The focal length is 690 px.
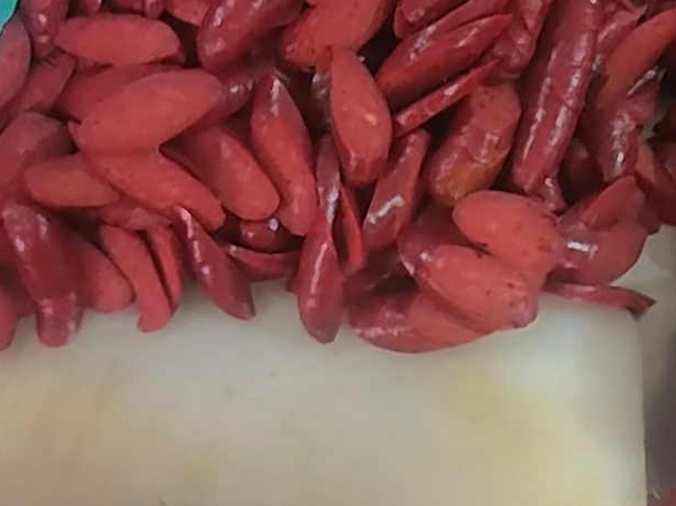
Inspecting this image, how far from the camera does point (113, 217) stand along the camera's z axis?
41.6cm

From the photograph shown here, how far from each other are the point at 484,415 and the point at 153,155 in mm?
238

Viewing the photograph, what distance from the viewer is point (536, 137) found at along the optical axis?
41.7cm

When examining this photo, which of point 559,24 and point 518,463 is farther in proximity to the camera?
point 559,24

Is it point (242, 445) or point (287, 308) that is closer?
point (242, 445)

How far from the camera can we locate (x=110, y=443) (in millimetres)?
392

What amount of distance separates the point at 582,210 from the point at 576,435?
141 millimetres

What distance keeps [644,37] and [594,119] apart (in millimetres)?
85

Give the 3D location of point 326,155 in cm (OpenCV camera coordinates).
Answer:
(-0.7, -5.8, 40.9)

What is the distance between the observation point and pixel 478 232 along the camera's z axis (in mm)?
408

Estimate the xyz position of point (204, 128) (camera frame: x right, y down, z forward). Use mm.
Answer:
(-78, -73, 407)

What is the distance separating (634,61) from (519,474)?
316mm

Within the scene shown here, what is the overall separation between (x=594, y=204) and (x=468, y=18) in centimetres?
14.6

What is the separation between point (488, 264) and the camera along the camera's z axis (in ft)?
1.35

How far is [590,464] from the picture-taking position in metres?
0.38

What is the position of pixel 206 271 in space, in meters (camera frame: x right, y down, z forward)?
(-0.079, 0.011, 0.415)

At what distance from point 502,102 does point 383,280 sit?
0.428ft

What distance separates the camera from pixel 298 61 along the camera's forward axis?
0.42 metres

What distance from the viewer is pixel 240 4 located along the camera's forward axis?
0.40 meters

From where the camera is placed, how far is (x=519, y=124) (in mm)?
424
